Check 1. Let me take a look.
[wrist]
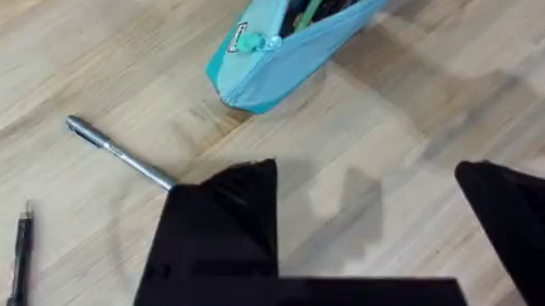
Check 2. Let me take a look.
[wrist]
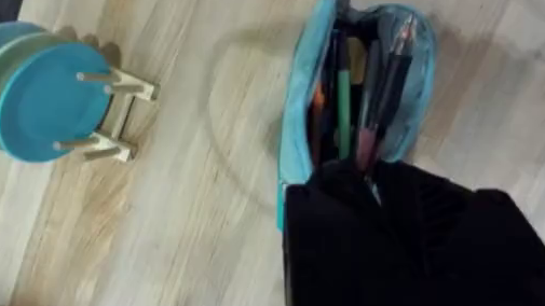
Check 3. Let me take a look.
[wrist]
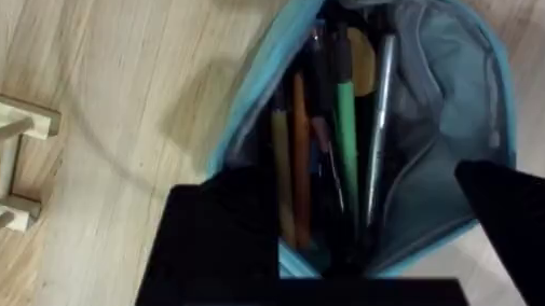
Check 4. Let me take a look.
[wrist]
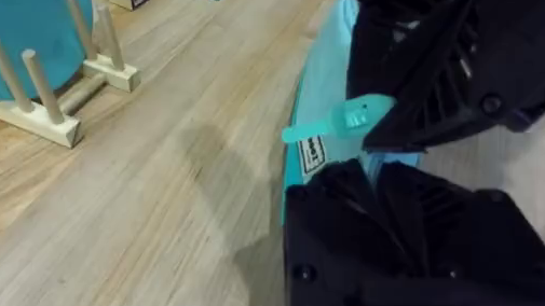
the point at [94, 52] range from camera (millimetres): 314
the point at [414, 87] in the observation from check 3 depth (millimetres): 223
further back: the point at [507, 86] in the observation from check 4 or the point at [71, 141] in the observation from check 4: point at [71, 141] in the observation from check 4
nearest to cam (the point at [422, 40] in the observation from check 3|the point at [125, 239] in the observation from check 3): point at [422, 40] in the observation from check 3
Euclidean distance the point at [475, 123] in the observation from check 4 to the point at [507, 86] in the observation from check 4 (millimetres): 16
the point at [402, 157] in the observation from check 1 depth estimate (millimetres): 434
